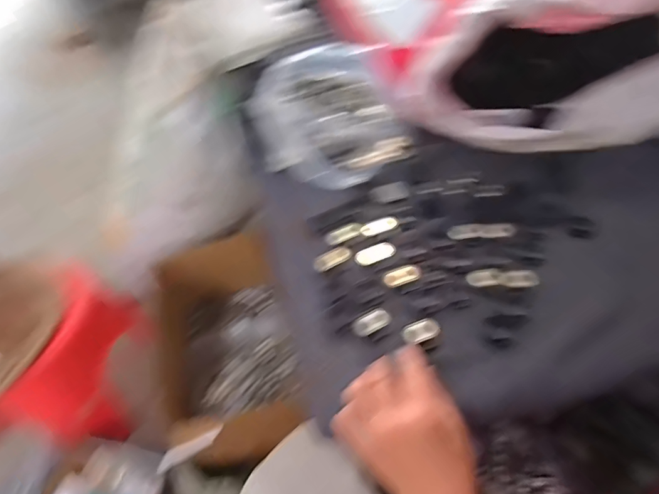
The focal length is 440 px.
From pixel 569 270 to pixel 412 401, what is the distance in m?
0.265

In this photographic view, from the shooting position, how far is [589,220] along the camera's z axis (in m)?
0.523

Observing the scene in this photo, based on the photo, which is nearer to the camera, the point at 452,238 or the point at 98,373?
the point at 452,238

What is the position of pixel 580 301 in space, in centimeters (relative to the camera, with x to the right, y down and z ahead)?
(27.5, 5.9, 48.1)

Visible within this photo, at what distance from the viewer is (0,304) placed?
711 mm

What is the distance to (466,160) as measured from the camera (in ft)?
1.954

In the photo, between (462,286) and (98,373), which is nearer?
(462,286)

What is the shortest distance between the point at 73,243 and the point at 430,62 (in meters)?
0.969

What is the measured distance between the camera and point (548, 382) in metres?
0.417

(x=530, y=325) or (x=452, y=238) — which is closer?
(x=530, y=325)

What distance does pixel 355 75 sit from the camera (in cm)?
65.1

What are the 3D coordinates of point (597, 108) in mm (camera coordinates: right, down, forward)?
(389, -200, 636)

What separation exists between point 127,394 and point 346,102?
67.5 centimetres

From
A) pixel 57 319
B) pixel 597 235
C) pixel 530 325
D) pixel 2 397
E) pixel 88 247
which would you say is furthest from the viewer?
pixel 88 247

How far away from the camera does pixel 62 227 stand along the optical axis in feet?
3.567

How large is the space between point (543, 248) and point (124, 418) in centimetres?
78.1

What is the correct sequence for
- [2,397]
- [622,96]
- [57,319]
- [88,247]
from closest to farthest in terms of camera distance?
[622,96], [2,397], [57,319], [88,247]

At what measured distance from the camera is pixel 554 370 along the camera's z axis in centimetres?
42.3

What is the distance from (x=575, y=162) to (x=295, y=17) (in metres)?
0.498

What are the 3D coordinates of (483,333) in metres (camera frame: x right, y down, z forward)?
(0.154, 0.086, 0.438)

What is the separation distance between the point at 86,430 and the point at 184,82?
63.3cm

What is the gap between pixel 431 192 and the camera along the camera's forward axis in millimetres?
573

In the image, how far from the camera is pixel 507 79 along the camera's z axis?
2.309ft
